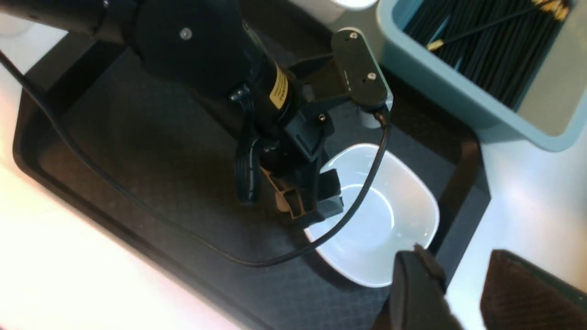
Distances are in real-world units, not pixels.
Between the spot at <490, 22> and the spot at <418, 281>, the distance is 51.3 cm.
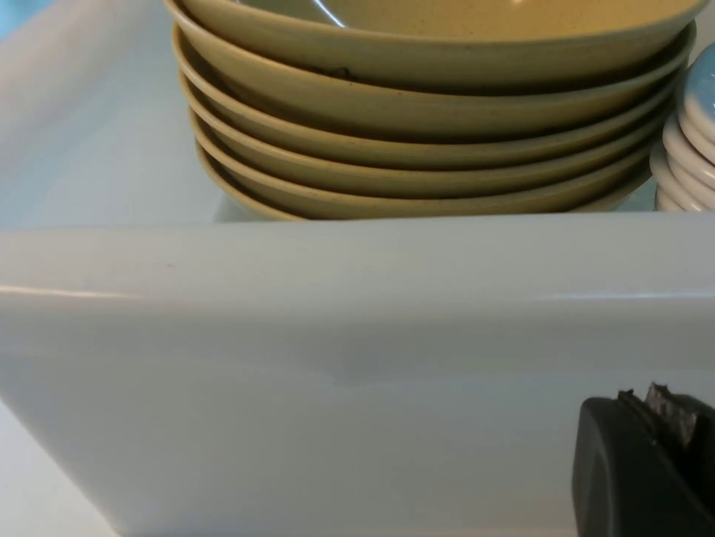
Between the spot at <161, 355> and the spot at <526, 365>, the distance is 7.7 cm.
